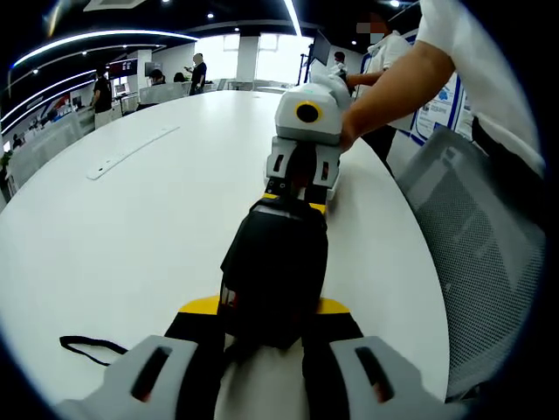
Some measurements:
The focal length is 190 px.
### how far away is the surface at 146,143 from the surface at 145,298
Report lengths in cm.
About 39 centimetres, straight-line.

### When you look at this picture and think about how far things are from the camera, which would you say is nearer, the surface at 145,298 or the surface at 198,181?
I'd say the surface at 145,298.

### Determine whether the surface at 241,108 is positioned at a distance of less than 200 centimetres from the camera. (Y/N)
Y

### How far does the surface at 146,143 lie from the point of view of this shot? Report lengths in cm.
35 centimetres or so.

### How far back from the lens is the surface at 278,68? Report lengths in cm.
Somewhere near 425 centimetres.

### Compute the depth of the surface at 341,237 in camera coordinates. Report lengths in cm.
That's 20 centimetres.

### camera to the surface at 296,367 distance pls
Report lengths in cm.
9 centimetres or so.

